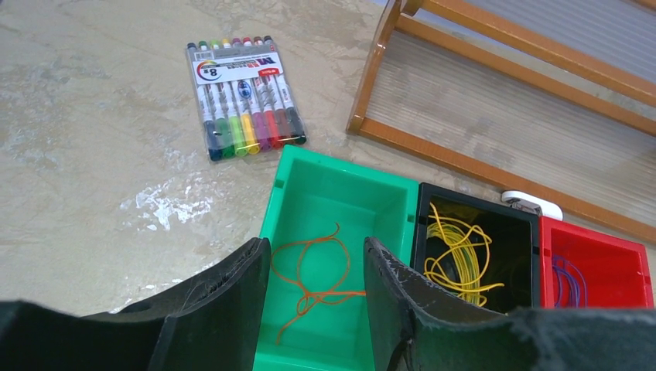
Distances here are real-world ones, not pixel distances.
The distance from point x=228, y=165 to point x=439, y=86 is 0.283 m.
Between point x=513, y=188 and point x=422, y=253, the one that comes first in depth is point x=422, y=253.
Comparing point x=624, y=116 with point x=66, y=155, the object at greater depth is point x=624, y=116.
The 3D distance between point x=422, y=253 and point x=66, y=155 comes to 0.334 m.
